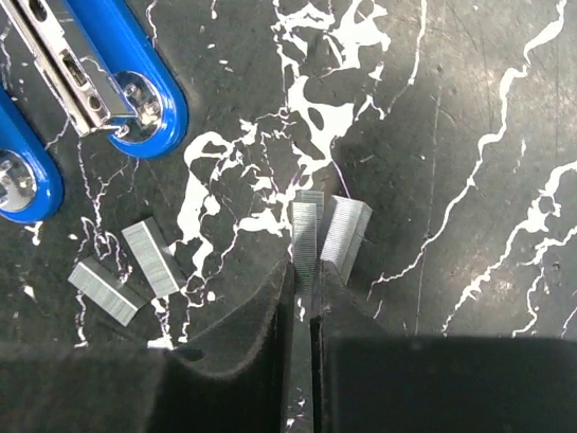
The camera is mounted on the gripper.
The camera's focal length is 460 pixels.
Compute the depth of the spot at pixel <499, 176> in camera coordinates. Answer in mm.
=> 169 mm
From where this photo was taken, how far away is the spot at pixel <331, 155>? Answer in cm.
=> 18 cm
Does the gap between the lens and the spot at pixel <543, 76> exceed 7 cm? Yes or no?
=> Yes
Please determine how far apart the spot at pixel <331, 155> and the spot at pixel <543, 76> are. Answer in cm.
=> 8 cm
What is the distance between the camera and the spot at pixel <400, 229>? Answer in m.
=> 0.18 m
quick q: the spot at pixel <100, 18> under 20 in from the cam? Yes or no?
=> Yes
